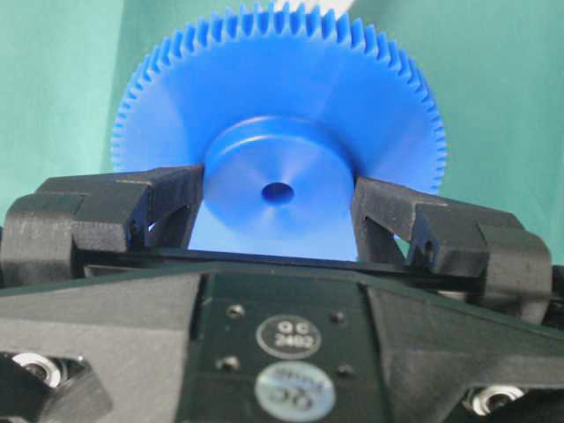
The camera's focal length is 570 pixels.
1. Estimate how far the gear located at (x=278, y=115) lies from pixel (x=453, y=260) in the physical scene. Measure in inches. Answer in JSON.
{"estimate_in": 3.1}
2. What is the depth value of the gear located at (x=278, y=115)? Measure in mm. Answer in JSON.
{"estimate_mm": 176}
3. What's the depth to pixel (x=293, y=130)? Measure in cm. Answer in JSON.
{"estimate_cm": 17.4}
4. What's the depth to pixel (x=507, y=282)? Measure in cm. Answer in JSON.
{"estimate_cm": 11.5}
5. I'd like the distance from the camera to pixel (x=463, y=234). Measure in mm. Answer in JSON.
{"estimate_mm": 122}
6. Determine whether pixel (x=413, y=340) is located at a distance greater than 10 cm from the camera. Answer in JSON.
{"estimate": false}
